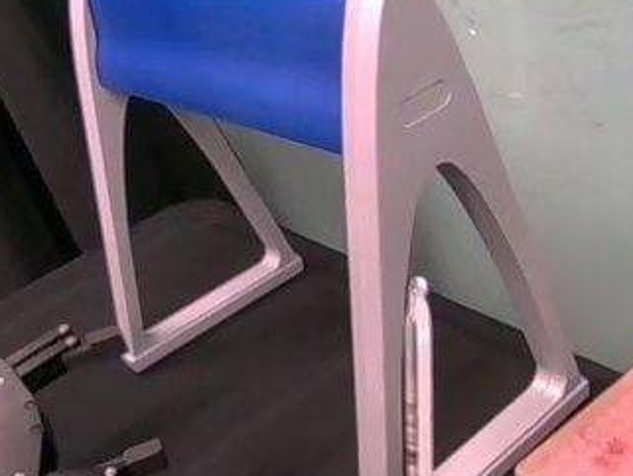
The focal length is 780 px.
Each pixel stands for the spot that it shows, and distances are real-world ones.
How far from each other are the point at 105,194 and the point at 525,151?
45.9 centimetres

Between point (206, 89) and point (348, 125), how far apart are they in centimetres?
12.9

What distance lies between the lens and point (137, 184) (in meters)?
1.063

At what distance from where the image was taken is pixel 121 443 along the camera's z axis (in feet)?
1.712

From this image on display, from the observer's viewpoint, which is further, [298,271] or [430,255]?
[430,255]

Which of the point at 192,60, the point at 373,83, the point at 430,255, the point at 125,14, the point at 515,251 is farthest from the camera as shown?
the point at 430,255

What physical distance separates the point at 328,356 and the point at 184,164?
2.223 ft

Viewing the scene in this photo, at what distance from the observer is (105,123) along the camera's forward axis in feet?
1.728

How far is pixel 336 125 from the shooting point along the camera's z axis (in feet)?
1.070

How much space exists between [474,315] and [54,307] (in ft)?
1.268

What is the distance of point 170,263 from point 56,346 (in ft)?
1.014

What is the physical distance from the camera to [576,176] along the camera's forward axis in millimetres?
775

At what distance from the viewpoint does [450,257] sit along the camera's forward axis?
1019mm

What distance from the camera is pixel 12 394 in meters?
0.389

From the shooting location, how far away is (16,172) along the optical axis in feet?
3.421

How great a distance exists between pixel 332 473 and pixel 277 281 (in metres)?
0.221

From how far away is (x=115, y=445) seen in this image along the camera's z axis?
0.521 meters

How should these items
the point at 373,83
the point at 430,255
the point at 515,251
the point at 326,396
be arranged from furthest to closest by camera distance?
the point at 430,255 > the point at 326,396 > the point at 515,251 > the point at 373,83

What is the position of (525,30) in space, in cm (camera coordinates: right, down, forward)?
(19.6, -19.3, 73.9)

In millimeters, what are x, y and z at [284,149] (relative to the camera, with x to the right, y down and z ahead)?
(-47, -131, 1188)

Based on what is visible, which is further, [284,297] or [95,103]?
[284,297]

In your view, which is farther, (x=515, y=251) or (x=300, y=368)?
(x=300, y=368)

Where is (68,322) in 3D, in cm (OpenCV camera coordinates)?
(-21.7, 7.5, 68.4)
